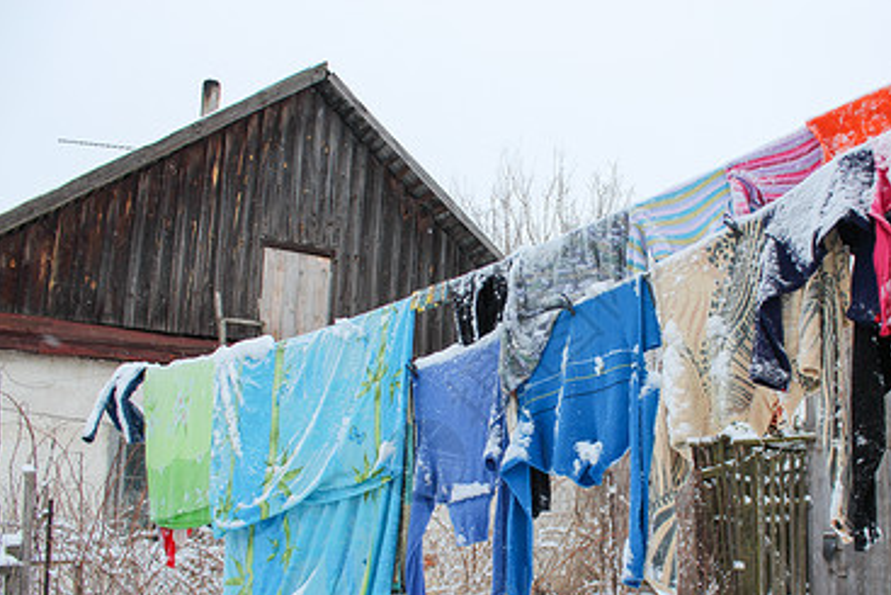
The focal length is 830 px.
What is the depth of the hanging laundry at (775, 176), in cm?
260.2
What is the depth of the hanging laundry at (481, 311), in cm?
356.1
